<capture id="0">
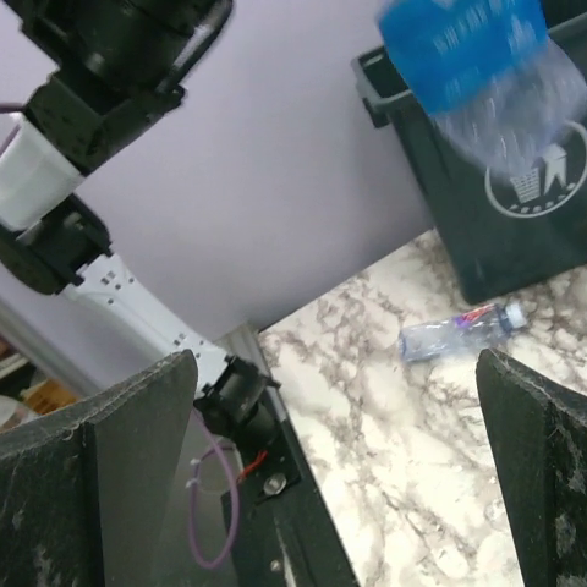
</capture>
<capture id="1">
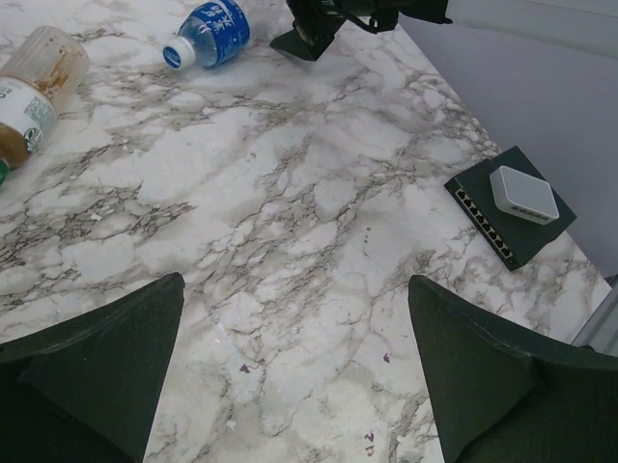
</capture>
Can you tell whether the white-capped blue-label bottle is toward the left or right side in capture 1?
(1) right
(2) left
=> 2
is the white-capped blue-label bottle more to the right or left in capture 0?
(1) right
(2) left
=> 1
